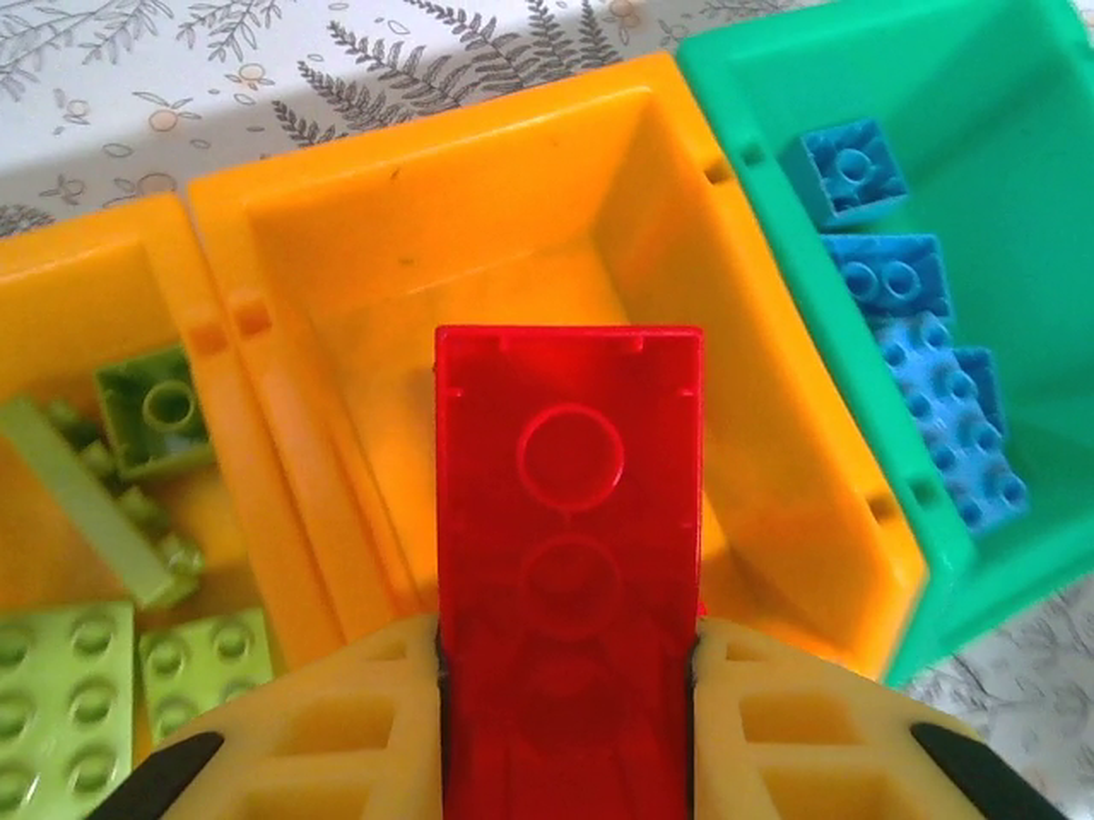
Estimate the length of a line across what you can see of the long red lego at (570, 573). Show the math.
Real span ≈ 3.1 cm
Edges: (440, 573), (696, 573)
Apparent span = 696 − 440 = 256 px
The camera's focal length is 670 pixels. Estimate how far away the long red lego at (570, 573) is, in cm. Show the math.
Distance = focal length × real span / apparent span = 670 × 3.1 / 256 = 8.1 cm
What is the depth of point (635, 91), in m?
0.16
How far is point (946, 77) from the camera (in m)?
0.22
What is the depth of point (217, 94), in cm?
22.7
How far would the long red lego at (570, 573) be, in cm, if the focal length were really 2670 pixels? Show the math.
Distance = focal length × real span / apparent span = 2670 × 3.1 / 256 = 32.3 cm
